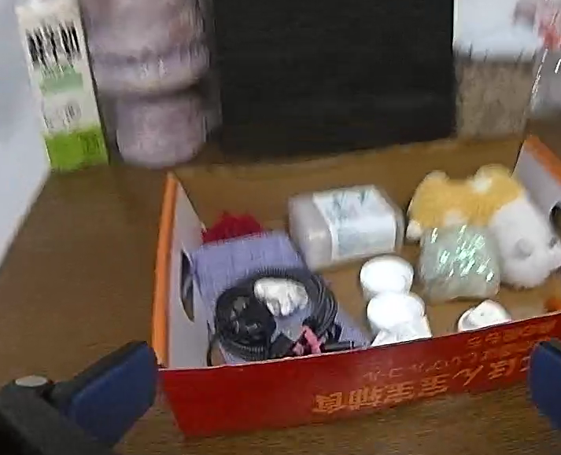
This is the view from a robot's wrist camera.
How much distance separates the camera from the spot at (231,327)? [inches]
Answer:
Its depth is about 16.2 in.
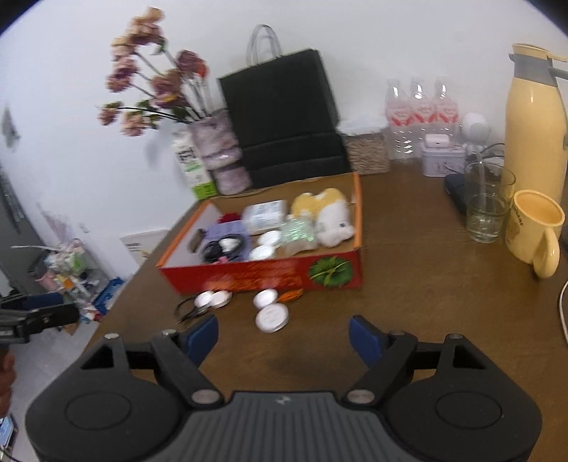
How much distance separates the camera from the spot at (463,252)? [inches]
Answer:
Its depth is about 13.2 in.
